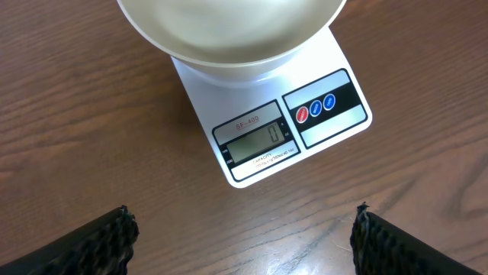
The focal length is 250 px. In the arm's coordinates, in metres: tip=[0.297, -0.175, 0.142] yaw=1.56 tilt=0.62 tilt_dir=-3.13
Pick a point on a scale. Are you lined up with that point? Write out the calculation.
Scale: pixel (273, 118)
Spot straight below the gripper: (246, 197)
Error right in the picture ≈ 0.025 m
Error up in the picture ≈ 0.075 m
Picture right, in the arm's axes = (cos(yaw), sin(yaw)) = (cos(1.56), sin(1.56)) = (0.011, 1.000)
Picture up, in the arm's axes = (-sin(yaw), cos(yaw)) = (-1.000, 0.011)
Move = error right · picture right + error up · picture up = 0.025 · (0.011, 1.000) + 0.075 · (-1.000, 0.011) = (-0.075, 0.026) m
Goal = tip + move = (0.297, -0.175) + (-0.075, 0.026) = (0.222, -0.149) m
Length of the move = √((-0.075)² + 0.026²) = 0.079 m
Lined up (within 0.02 m)? 0.079 ≥ 0.02, so no
